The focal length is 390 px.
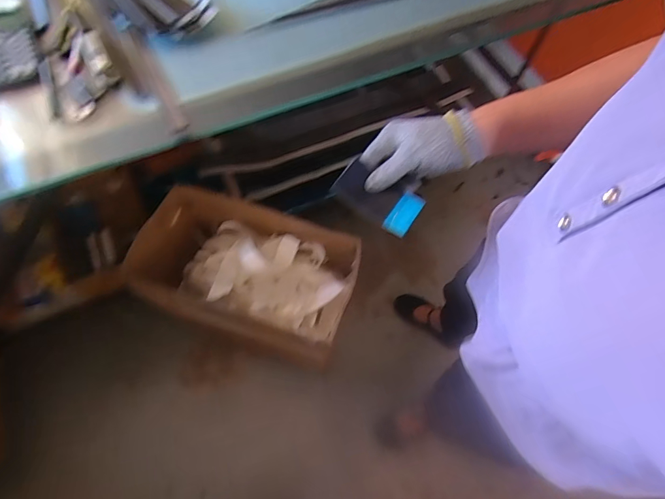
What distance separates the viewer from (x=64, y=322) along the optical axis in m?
1.365

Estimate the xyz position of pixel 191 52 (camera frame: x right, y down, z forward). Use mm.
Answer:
(-274, -383, 751)

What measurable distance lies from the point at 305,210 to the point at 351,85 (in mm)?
750

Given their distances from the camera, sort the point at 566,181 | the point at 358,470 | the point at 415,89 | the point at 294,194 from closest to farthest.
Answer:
the point at 566,181 < the point at 358,470 < the point at 294,194 < the point at 415,89

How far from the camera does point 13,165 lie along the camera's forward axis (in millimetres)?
709

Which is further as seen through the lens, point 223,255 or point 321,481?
point 321,481

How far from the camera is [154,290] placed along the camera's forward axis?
918 mm

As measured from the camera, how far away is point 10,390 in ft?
4.077

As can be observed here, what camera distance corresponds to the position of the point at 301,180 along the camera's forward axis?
1477 millimetres

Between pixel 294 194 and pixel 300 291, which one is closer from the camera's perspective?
pixel 300 291

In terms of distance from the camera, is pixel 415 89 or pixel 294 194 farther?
pixel 415 89

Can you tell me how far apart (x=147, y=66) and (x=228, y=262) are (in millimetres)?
464

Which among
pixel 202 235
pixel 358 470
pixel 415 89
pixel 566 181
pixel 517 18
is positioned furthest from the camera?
pixel 415 89

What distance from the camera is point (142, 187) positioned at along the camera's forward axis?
1387mm

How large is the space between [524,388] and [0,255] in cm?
151.9

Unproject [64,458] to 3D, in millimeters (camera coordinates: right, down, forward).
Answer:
(-871, 680, 1252)

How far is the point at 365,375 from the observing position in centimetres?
133.3

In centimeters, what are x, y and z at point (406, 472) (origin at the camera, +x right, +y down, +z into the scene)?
(23.0, 69.5, 120.5)

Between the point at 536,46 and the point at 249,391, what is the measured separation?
1531 mm

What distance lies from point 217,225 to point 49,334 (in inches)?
31.28

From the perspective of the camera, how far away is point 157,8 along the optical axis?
30.87 inches

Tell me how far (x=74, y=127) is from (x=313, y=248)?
1.885 feet

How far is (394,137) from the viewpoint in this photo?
1.410 ft
